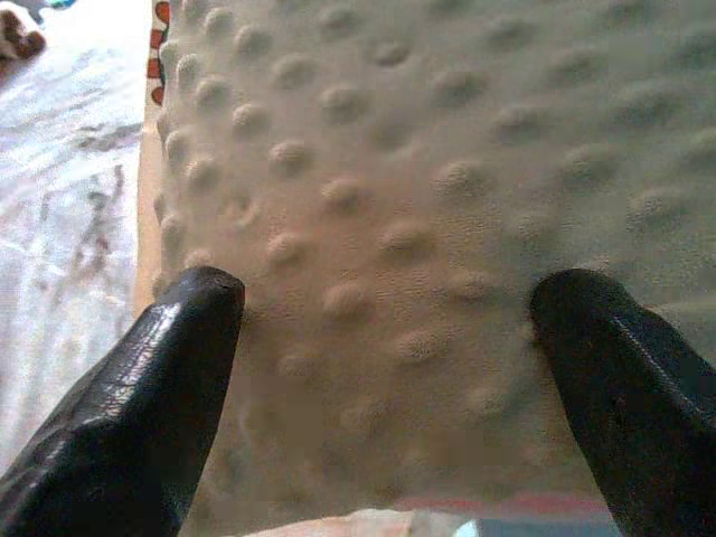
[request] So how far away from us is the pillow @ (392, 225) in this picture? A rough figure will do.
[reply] Approx. 10cm
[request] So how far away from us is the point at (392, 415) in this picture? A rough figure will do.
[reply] Approx. 10cm
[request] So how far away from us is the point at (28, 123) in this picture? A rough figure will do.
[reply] Approx. 97cm
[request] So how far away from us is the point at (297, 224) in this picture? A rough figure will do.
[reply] Approx. 11cm
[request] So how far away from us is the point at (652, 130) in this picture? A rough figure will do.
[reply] Approx. 10cm
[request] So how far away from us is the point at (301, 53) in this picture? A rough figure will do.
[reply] Approx. 12cm
